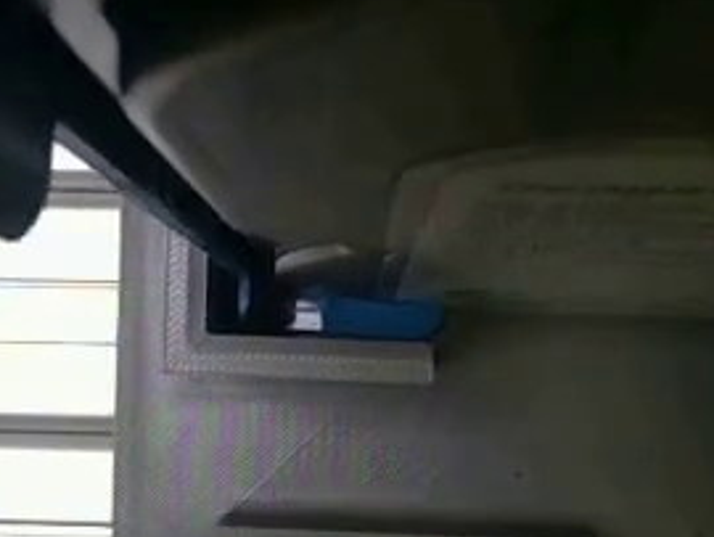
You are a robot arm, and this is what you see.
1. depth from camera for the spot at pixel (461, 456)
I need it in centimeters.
16.1cm
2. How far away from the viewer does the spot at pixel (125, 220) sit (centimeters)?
16.5cm
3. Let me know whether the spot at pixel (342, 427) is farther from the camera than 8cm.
yep
